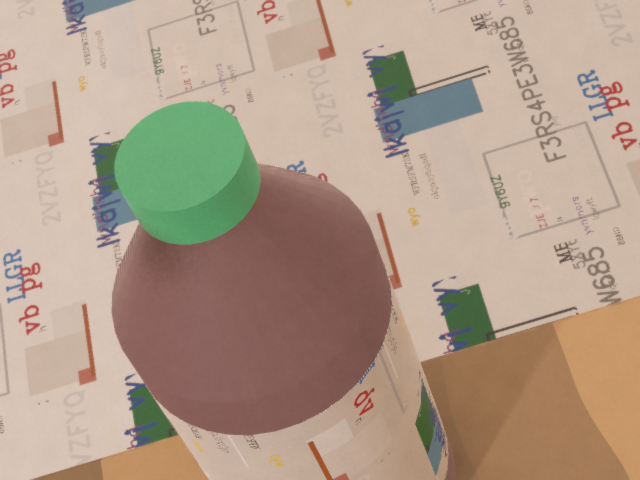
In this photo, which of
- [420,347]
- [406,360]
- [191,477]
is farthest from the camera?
[420,347]

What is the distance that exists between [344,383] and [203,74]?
1326 millimetres

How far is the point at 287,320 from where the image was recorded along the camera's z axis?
14.24 inches

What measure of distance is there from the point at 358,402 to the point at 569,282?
1068 millimetres

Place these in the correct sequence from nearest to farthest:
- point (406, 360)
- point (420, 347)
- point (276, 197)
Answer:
point (276, 197) < point (406, 360) < point (420, 347)

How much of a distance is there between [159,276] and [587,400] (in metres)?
0.172

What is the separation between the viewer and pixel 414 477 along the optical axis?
434 millimetres

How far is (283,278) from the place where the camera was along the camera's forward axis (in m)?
0.359

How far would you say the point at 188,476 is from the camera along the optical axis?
496 millimetres

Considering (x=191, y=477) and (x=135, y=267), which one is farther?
(x=191, y=477)

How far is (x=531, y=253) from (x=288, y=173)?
1098 mm

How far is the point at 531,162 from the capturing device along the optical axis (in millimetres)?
1517

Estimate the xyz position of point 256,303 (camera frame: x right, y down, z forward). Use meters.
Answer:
(-0.014, 0.014, 0.358)

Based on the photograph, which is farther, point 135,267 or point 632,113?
point 632,113

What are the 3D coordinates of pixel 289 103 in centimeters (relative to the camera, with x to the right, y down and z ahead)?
(-3.2, -14.1, 163.0)

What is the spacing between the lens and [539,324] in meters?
1.416

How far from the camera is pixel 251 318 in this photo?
359 millimetres

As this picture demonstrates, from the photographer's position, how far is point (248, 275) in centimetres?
35.6

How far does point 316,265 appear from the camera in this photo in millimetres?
365

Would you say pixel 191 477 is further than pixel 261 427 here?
Yes

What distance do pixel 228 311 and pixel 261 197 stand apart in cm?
2.7

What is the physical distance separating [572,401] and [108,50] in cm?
131.7

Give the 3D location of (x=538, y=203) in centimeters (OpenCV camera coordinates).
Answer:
(20.7, -3.5, 148.9)
